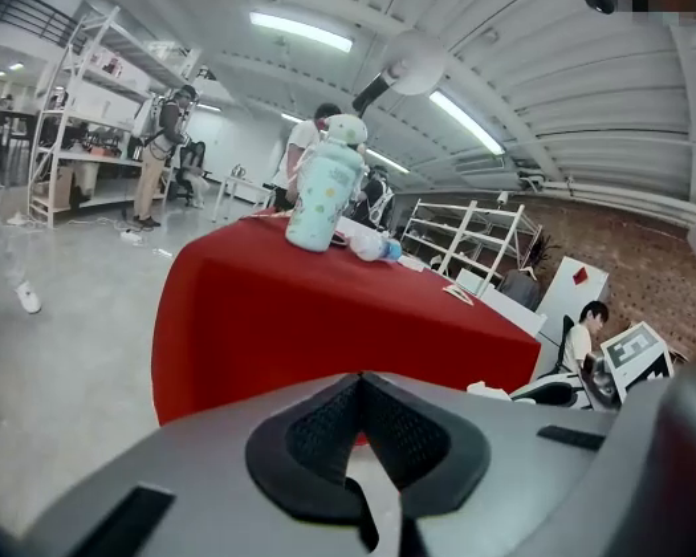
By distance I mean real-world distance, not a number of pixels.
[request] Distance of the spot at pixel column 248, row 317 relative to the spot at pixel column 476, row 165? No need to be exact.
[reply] 4.23 metres
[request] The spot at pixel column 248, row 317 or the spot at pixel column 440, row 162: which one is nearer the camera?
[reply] the spot at pixel column 248, row 317
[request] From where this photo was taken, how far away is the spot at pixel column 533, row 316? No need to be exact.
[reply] 0.68 metres
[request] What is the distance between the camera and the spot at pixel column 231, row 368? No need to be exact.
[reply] 0.21 metres
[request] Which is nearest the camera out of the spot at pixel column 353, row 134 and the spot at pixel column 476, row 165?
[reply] the spot at pixel column 353, row 134
